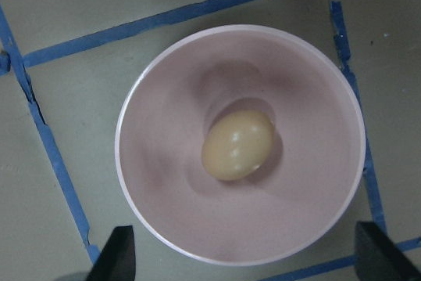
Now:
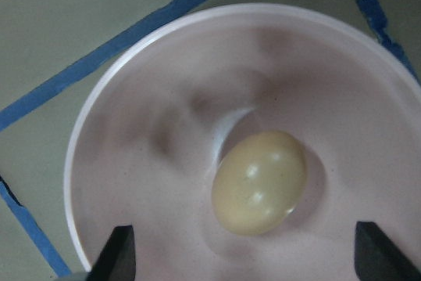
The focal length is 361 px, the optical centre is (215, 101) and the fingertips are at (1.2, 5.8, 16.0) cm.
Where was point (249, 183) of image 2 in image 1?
[231, 142]
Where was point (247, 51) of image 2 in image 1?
[255, 54]
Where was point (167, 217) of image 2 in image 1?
[166, 156]
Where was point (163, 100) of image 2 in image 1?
[186, 72]
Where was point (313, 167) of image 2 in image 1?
[276, 145]
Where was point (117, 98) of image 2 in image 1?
[164, 65]
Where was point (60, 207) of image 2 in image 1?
[78, 133]
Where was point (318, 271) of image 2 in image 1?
[263, 215]
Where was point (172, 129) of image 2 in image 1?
[184, 94]
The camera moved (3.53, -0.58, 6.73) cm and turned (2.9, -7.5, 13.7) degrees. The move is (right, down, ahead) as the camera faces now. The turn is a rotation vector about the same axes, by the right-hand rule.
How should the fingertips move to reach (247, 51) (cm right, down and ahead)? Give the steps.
Match in image 1: (255, 54)
Lens distortion: small
Without the rotation = (255, 54) rotated by (-2.9, 7.5, -13.7) degrees = (293, 58)
Shift in x = 293 - 247 = 46 px
Pixels from centre = 293 - 215 = 78 px
Depth = (focal length × move right - pixels from centre × move ahead) / shift = (361 × 3.53 - 78 × 6.73) / 46 = (1274.33 - 524.94) / 46 = 749.39 / 46 = 16.3 cm
Right of the camera = (x - centre x) × depth / focal length = (247 - 215) × 16.3 / 361 = 1.4 cm
Down from the camera = (y - centre y) × depth / focal length = (51 - 101) × 16.3 / 361 = -2.3 cm
From the fingertips = (right, down, depth) - fingertips = (1.4, -2.3, 16.3) - (1.2, 5.8, 16.0) = (0.2, -8.1, 0.3) cm
Between the fingers? no
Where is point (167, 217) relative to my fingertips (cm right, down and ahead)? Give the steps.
Match in image 1: (166, 156)
Lens distortion: small
Without the rotation = (166, 156) rotated by (-2.9, 7.5, -13.7) degrees = (229, 179)
Shift in x = 229 - 167 = 62 px
Pixels from centre = 229 - 215 = 14 px
Depth = (focal length × move right - pixels from centre × move ahead) / shift = (361 × 3.53 - 14 × 6.73) / 62 = (1274.33 - 94.22) / 62 = 1180.11 / 62 = 19.0 cm
Right of the camera = (x - centre x) × depth / focal length = (167 - 215) × 19.0 / 361 = -2.5 cm
Down from the camera = (y - centre y) × depth / focal length = (217 - 101) × 19.0 / 361 = 6.1 cm
From the fingertips = (right, down, depth) - fingertips = (-2.5, 6.1, 19.0) - (1.2, 5.8, 16.0) = (-3.7, 0.3, 3.0) cm
Between the fingers? no
